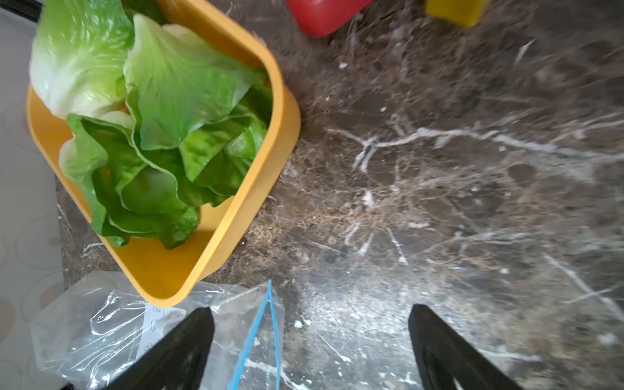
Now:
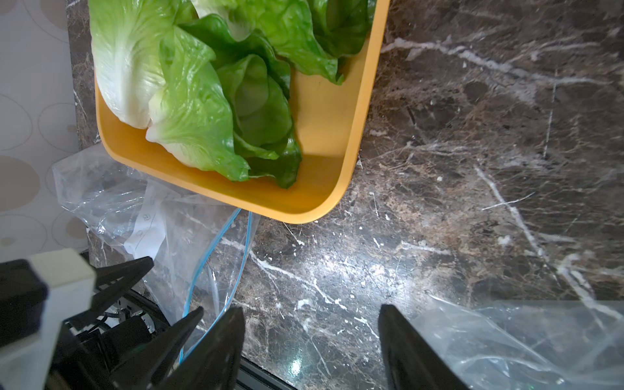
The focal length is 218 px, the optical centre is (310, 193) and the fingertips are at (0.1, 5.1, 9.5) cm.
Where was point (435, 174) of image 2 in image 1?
[498, 266]
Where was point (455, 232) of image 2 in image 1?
[540, 332]
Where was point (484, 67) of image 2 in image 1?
[526, 149]
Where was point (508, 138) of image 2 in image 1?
[575, 220]
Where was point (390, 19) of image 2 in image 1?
[407, 110]
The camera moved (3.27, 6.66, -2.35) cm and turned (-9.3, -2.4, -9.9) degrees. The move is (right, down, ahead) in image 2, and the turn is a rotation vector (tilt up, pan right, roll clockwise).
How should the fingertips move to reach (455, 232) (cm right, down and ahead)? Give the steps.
Same point in image 1: (540, 332)
Lens distortion: small
Corrected for the turn = (540, 332) rotated by (9.3, 2.4, 9.9) degrees = (513, 326)
Disparity in y = 326 - 232 = 94 px
Pixels from centre = 326 - 193 = 133 px
Depth = (focal length * move down - pixels from centre * move ahead) / disparity = (218 * 6.66 - 133 * (-2.35)) / 94 = (1451.88 - (-312.55)) / 94 = 1764.43 / 94 = 18.8 cm
Right of the camera ~ 12.5 cm
Down from the camera ~ 3.1 cm
Offset = (right, down, depth) - fingertips = (12.5, 3.1, 18.8) - (0.1, 5.1, 9.5) = (12.4, -2.0, 9.3) cm
If I closed now, would that point be between the fingertips? no
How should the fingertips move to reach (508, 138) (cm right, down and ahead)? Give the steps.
Same point in image 1: (575, 220)
Lens distortion: small
Corrected for the turn = (575, 220) rotated by (9.3, 2.4, 9.9) degrees = (586, 232)
Disparity in y = 232 - 138 = 94 px
Pixels from centre = 232 - 193 = 39 px
Depth = (focal length * move down - pixels from centre * move ahead) / disparity = (218 * 6.66 - 39 * (-2.35)) / 94 = (1451.88 - (-91.65)) / 94 = 1543.53 / 94 = 16.4 cm
Right of the camera ~ 14.9 cm
Down from the camera ~ -3.8 cm
Offset = (right, down, depth) - fingertips = (14.9, -3.8, 16.4) - (0.1, 5.1, 9.5) = (14.8, -8.9, 6.9) cm
If I closed now, would that point be between the fingertips? no
